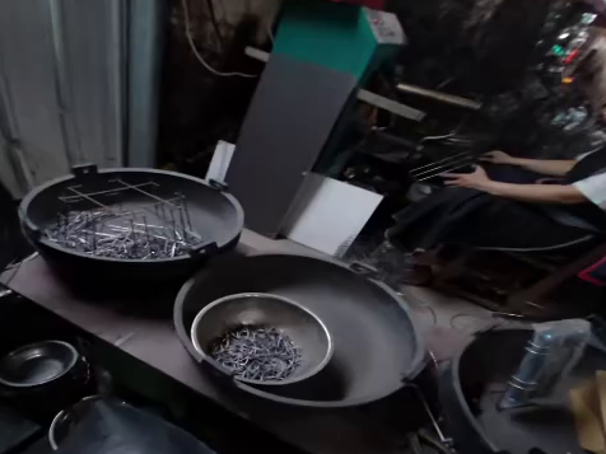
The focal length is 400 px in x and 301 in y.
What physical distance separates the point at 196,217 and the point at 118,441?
59.1 cm

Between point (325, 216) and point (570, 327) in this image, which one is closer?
point (570, 327)

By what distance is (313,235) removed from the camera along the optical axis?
5.786 feet

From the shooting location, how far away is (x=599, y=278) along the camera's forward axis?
154.5cm

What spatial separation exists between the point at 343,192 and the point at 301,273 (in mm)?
1047

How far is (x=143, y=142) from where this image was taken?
1.632 metres

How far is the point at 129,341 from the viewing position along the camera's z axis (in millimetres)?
600

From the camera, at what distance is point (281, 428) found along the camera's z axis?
0.528 m

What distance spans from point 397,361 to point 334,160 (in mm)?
1442

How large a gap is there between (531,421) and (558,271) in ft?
4.069

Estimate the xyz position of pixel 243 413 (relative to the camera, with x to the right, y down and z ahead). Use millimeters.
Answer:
(-85, 360, 528)

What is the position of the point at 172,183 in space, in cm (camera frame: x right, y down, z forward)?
(-28.3, -12.1, 87.5)

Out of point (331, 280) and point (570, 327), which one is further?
point (331, 280)

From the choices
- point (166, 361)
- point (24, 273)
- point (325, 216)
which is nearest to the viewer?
point (166, 361)

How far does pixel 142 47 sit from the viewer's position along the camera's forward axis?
4.694 feet

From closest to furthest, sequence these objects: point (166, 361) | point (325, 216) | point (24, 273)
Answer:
1. point (166, 361)
2. point (24, 273)
3. point (325, 216)

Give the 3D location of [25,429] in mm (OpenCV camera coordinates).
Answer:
(-644, 617, 769)

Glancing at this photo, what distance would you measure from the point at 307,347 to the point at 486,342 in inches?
11.97

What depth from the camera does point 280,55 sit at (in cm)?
155.6

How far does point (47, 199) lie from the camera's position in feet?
2.447

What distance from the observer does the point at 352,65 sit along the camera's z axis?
1.503 m

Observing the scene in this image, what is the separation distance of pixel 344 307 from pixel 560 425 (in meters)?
0.440
